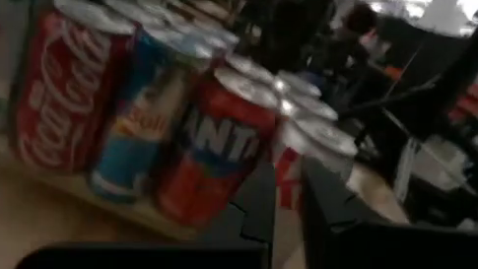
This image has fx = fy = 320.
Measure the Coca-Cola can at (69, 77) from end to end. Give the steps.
True size: about 13.4 cm
Endpoints: (38, 166), (96, 5)
Size in pixels = sqrt((96 - 38)^2 + (166 - 5)^2) = 171 px
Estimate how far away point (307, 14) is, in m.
0.573
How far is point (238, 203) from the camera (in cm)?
7.3
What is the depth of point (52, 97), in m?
0.223
